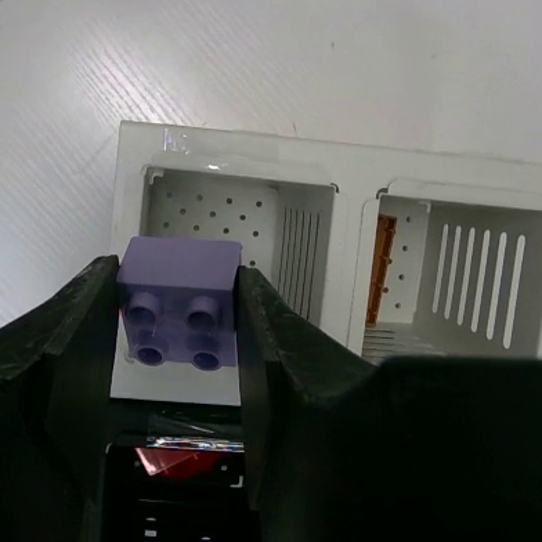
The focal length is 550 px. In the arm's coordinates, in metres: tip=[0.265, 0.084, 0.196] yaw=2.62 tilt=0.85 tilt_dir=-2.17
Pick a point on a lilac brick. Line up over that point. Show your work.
Lilac brick: pixel (176, 279)
Going straight down, the gripper lands at: (177, 275)
Error right in the image ~ -0.001 m
Error up in the image ~ 0.000 m
Image right, in the arm's axes = (cos(yaw), sin(yaw)) = (cos(2.62), sin(2.62)) = (-0.867, 0.498)
Image up, in the arm's axes = (-sin(yaw), cos(yaw)) = (-0.498, -0.867)
Move = error right * image right + error up * image up = -0.001 * (-0.867, 0.498) + 0.000 * (-0.498, -0.867) = (0.001, 0.000) m
New position = tip + move = (0.265, 0.084) + (0.001, 0.000) = (0.266, 0.084) m
Length of the move = sqrt(0.001**2 + 0.000**2) = 0.001 m
Lined up already (within 0.02 m)? 0.001 < 0.02, so yes
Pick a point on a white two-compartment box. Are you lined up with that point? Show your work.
White two-compartment box: pixel (473, 278)
Going straight down, the gripper lands at: (177, 275)
Error right in the image ~ 0.152 m
Error up in the image ~ -0.018 m
Image right, in the arm's axes = (cos(yaw), sin(yaw)) = (cos(2.62), sin(2.62)) = (-0.867, 0.498)
Image up, in the arm's axes = (-sin(yaw), cos(yaw)) = (-0.498, -0.867)
Move = error right * image right + error up * image up = 0.152 * (-0.867, 0.498) + (-0.018) * (-0.498, -0.867) = (-0.123, 0.091) m
New position = tip + move = (0.265, 0.084) + (-0.123, 0.091) = (0.142, 0.175) m
Length of the move = sqrt((-0.123)**2 + 0.091**2) = 0.153 m
Lined up (within 0.02 m)? 0.153 >= 0.02, so no
